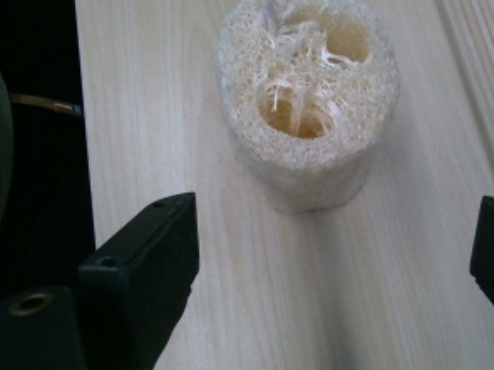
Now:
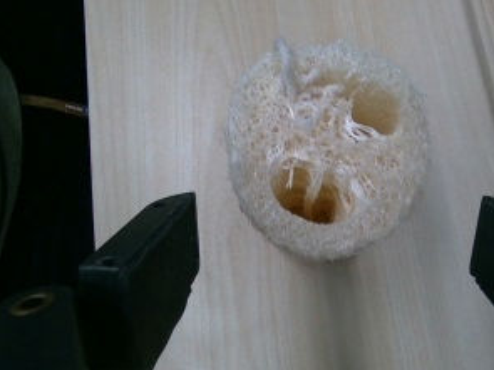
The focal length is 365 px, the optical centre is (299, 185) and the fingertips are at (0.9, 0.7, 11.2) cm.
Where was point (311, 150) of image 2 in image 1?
[292, 75]
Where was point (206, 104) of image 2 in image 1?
[195, 76]
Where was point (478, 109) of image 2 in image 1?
[446, 69]
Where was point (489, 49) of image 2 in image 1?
[453, 15]
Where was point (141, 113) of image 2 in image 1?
[133, 88]
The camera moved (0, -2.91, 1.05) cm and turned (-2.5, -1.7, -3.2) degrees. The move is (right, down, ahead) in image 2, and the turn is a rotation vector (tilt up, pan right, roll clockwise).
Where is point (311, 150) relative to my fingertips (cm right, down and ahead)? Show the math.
Match in image 1: (292, 75)
Lens distortion: small
Without the rotation = (292, 75) rotated by (2.5, 1.7, 3.2) degrees = (309, 57)
Parallax in y = 57 - 150 = -93 px
Pixels from centre = 57 - 185 = -128 px
Depth = (focal length * move down - pixels from centre * move ahead) / parallax = (365 * (-2.91) - (-128) * 1.05) / (-93) = (-1062.15 - (-134.4)) / (-93) = -927.75 / (-93) = 10.0 cm
Right of the camera = (x - centre x) * depth / focal length = (311 - 299) * 10.0 / 365 = 0.3 cm
Down from the camera = (y - centre y) * depth / focal length = (150 - 185) * 10.0 / 365 = -1.0 cm
From the fingertips = (right, down, depth) - fingertips = (0.3, -1.0, 10.0) - (0.9, 0.7, 11.2) = (-0.6, -1.7, -1.2) cm
Between the fingers? no
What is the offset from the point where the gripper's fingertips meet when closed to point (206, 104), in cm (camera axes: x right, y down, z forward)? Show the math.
Match in image 1: (195, 76)
Lens distortion: small
Without the rotation = (195, 76) rotated by (2.5, 1.7, 3.2) degrees = (212, 54)
Parallax in y = 54 - 104 = -50 px
Pixels from centre = 54 - 185 = -131 px
Depth = (focal length * move down - pixels from centre * move ahead) / parallax = (365 * (-2.91) - (-131) * 1.05) / (-50) = (-1062.15 - (-137.55)) / (-50) = -924.6 / (-50) = 18.5 cm
Right of the camera = (x - centre x) * depth / focal length = (206 - 299) * 18.5 / 365 = -4.7 cm
Down from the camera = (y - centre y) * depth / focal length = (104 - 185) * 18.5 / 365 = -4.1 cm
From the fingertips = (right, down, depth) - fingertips = (-4.7, -4.1, 18.5) - (0.9, 0.7, 11.2) = (-5.6, -4.8, 7.3) cm
Between the fingers? no
